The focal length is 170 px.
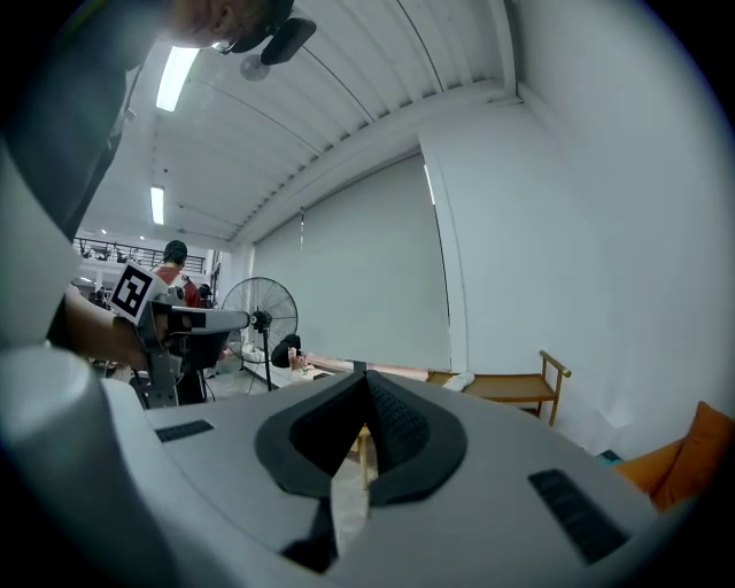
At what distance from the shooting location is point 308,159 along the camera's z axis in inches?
69.42

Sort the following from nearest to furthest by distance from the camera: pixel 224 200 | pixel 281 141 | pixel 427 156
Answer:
pixel 427 156 < pixel 281 141 < pixel 224 200

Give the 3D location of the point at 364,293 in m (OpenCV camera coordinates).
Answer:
(-0.035, 0.027, 1.643)

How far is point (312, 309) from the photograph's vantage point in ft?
6.744

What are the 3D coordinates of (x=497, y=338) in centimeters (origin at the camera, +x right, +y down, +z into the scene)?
(76.4, 28.2, 86.8)

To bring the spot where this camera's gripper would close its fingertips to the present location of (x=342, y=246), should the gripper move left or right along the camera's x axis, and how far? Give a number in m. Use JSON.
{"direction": "left", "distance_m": 0.268}

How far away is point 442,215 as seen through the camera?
109.5 cm

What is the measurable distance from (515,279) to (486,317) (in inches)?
11.07

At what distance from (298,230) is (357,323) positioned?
1651 mm

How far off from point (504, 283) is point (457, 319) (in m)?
0.362

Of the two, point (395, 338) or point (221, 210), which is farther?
point (221, 210)

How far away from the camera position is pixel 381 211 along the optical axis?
5.163 feet

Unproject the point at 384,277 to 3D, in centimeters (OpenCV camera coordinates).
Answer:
(14.1, -11.8, 153.4)

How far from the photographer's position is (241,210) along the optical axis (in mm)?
2582

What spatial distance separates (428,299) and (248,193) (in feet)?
9.711

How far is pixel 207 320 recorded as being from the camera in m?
0.163

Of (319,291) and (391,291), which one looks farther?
(319,291)

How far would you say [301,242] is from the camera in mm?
2265

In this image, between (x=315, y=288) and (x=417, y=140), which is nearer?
(x=417, y=140)

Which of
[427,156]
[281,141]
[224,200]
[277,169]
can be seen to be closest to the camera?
[427,156]

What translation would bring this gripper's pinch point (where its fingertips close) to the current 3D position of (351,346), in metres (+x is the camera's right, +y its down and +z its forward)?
(-0.157, 0.508, 1.588)

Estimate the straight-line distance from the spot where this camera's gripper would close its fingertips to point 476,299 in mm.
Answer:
1082

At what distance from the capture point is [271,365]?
7.001ft

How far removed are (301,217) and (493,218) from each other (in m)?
2.333

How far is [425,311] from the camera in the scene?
132.0 cm

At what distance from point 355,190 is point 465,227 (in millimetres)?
1306

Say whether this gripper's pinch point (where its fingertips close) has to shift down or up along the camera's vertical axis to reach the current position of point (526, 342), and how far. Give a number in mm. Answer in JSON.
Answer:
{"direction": "down", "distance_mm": 246}
